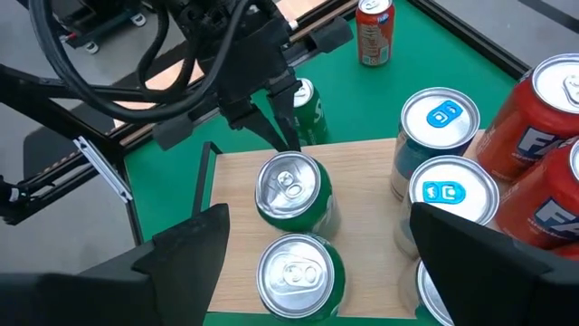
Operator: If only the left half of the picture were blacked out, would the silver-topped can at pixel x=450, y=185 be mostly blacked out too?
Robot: no
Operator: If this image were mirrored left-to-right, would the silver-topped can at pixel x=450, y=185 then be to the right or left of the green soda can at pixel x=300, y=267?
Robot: left
